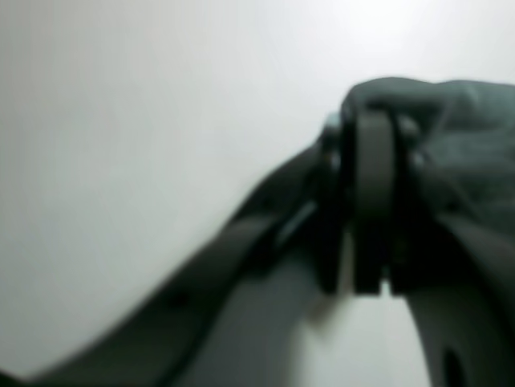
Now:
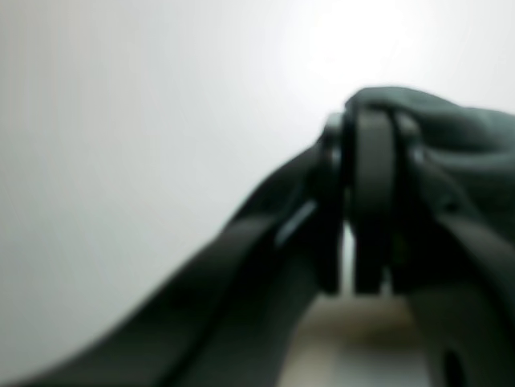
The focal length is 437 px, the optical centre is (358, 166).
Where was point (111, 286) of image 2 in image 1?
[138, 211]
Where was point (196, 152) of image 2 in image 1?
[239, 60]
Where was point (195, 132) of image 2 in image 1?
[239, 36]
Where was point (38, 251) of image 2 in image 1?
[53, 165]
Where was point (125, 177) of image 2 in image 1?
[156, 83]
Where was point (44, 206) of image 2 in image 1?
[59, 112]
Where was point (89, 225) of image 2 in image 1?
[113, 138]
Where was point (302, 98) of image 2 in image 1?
[365, 4]
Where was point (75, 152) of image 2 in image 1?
[97, 49]
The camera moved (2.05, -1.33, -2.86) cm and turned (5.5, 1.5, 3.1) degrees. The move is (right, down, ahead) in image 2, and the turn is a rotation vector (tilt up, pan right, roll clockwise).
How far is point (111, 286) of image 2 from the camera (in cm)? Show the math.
Match in image 1: (138, 211)
Lens distortion: small
Corrected for the turn = (138, 211) rotated by (-5.5, -1.5, -3.1) degrees = (124, 267)
Shift in y = 267 − 286 = -19 px
Pixels from centre = 267 − 166 = 101 px
Depth = (focal length × move down − pixels from centre × move ahead) ÷ shift = (437 × (-1.33) − 101 × (-2.86)) ÷ (-19) = (-581.21 − (-288.86)) ÷ (-19) = -292.35 ÷ (-19) = 15.4 cm
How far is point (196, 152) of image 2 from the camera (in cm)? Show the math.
Match in image 1: (239, 60)
Lens distortion: small
Corrected for the turn = (239, 60) rotated by (-5.5, -1.5, -3.1) degrees = (224, 110)
Shift in y = 110 − 152 = -42 px
Pixels from centre = 110 − 166 = -56 px
Depth = (focal length × move down − pixels from centre × move ahead) ÷ shift = (437 × (-1.33) − (-56) × (-2.86)) ÷ (-42) = (-581.21 − 160.16) ÷ (-42) = -741.37 ÷ (-42) = 17.7 cm
